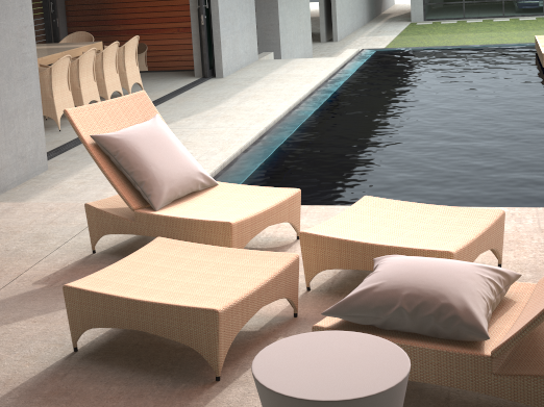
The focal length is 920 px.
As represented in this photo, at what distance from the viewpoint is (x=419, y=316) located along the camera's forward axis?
323cm

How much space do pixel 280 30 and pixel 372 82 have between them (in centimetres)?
570

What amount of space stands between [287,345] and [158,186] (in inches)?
87.9

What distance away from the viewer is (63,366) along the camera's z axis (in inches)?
152

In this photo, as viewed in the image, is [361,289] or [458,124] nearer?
[361,289]

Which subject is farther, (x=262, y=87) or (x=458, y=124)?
(x=262, y=87)

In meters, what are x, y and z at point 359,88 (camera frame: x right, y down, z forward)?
(1.20, -1.57, 12.60)

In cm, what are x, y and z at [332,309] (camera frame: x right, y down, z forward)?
(21, 37, 333)

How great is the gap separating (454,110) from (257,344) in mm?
7122

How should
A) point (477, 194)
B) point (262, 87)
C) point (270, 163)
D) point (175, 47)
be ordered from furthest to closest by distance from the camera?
point (175, 47) > point (262, 87) > point (270, 163) > point (477, 194)

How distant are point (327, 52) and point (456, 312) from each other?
19.7 meters

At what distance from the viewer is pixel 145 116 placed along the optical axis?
18.2 feet

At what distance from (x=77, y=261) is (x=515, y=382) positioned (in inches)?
110

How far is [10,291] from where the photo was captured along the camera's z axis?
4.74 metres

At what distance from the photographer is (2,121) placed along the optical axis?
794 centimetres

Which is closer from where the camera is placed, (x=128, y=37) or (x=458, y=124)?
(x=458, y=124)

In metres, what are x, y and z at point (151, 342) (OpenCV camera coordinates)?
(-0.52, 0.59, 4.04)

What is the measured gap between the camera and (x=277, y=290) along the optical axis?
13.1 ft

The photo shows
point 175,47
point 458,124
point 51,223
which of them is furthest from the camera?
point 175,47

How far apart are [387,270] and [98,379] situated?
4.03 ft

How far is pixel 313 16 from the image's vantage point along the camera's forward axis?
1410 inches

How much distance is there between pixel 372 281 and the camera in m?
3.39

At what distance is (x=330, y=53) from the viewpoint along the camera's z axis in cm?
2220
